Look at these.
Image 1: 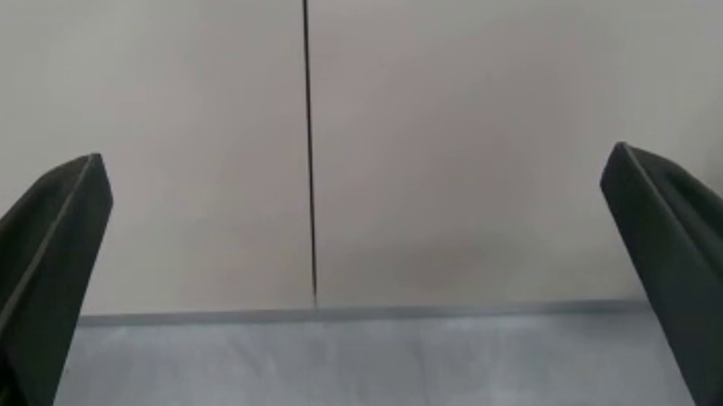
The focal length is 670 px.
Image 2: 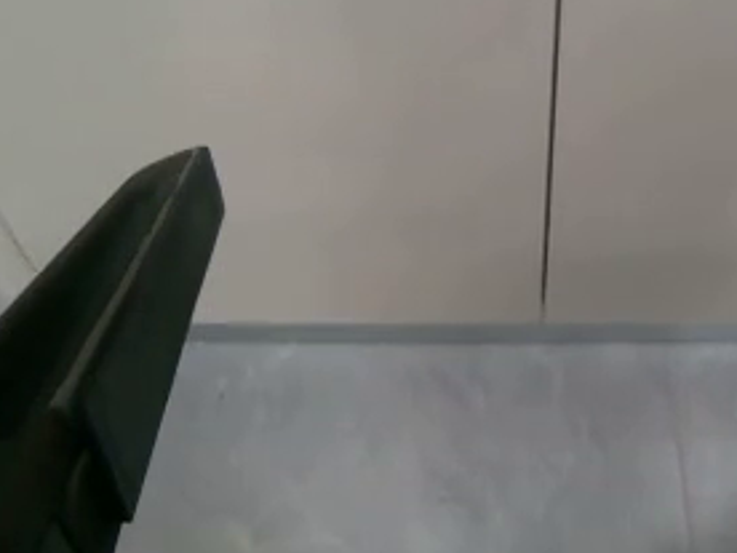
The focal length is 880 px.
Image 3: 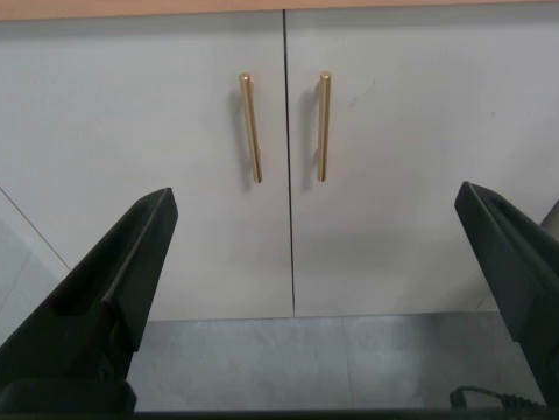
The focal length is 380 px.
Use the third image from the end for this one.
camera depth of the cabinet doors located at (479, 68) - 462 millimetres
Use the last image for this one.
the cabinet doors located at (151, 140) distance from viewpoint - 443 millimetres
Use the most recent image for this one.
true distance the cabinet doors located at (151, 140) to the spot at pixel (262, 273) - 318 millimetres
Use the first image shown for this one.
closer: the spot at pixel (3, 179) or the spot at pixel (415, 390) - The spot at pixel (3, 179)
